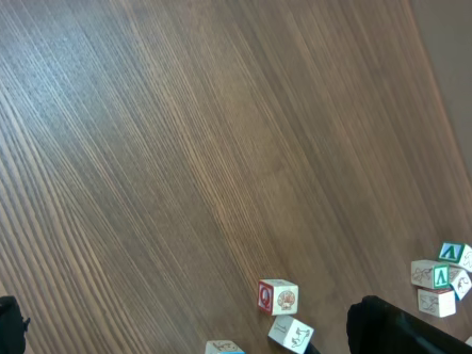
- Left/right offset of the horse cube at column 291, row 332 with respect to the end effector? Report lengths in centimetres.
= right: 10.4
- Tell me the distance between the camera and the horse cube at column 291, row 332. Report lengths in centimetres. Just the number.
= 35.5
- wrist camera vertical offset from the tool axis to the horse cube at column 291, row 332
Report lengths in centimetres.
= down: 21.3
